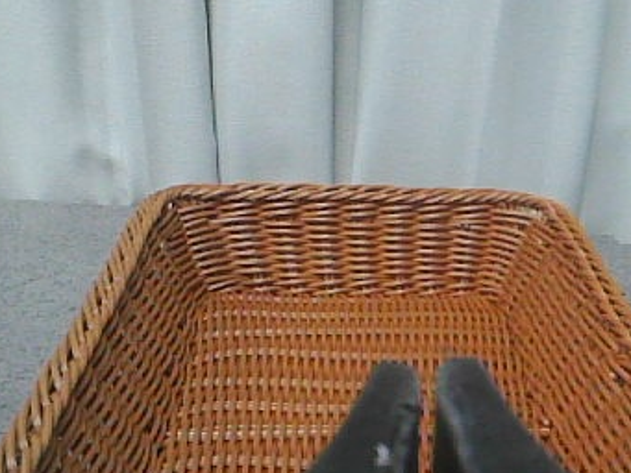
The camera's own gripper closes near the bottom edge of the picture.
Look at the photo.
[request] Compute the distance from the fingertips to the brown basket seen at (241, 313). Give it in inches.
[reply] 15.4 inches
